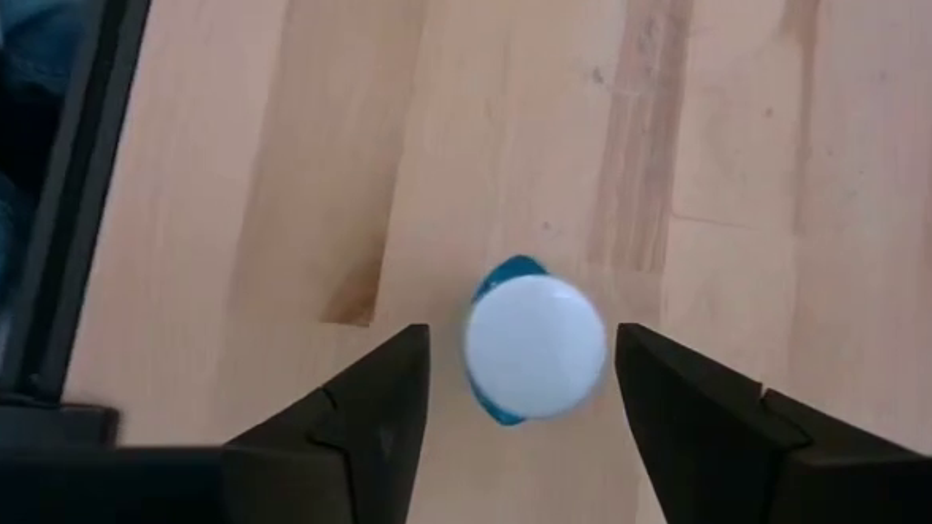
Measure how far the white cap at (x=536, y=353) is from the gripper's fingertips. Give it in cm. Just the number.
2.8
